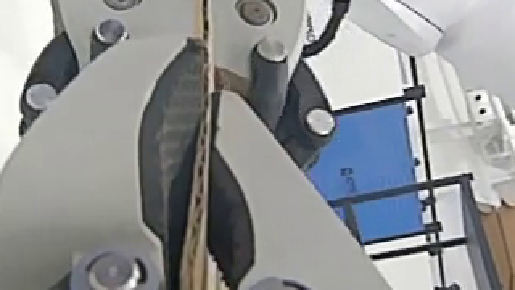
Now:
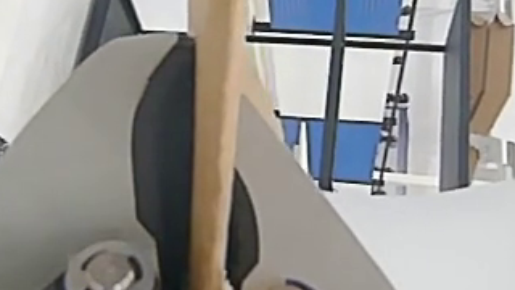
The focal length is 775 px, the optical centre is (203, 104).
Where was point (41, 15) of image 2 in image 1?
out of view
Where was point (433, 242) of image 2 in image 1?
out of view
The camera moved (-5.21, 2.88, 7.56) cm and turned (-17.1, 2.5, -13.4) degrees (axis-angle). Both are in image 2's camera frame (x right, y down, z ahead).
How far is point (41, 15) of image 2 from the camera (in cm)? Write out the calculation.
Same point in image 1: out of view, so can't triangulate
Estimated depth ≈ 198.0 cm
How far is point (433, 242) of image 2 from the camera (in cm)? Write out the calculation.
Same point in image 1: out of view, so can't triangulate
Estimated depth ≈ 46.6 cm
